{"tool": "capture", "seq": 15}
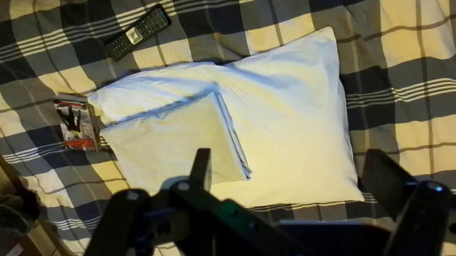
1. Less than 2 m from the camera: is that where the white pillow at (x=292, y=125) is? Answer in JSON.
{"answer": true}
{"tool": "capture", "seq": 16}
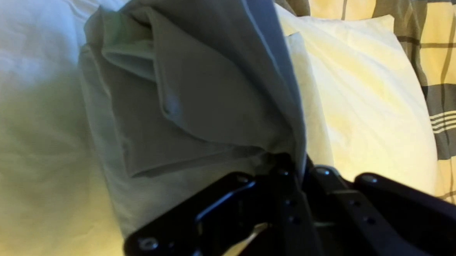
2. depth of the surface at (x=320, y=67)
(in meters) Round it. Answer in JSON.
{"answer_m": 0.33}
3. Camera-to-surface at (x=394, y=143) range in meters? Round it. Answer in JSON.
{"answer_m": 0.35}
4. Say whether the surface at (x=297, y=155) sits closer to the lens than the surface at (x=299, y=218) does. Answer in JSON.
{"answer": false}
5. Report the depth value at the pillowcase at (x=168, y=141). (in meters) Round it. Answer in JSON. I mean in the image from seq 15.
{"answer_m": 0.74}
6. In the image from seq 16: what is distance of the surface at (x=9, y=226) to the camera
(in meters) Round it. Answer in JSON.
{"answer_m": 0.19}
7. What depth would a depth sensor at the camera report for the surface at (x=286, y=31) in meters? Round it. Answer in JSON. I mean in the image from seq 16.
{"answer_m": 0.33}
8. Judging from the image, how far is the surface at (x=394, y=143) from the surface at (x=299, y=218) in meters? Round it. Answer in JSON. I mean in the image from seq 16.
{"answer_m": 0.32}
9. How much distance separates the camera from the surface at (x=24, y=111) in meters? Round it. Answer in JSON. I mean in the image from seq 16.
{"answer_m": 0.19}
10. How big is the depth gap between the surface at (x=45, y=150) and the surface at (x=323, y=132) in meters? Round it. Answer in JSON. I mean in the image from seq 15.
{"answer_m": 0.28}
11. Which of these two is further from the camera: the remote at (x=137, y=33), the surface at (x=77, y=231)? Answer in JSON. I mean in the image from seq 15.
{"answer": "surface at (x=77, y=231)"}
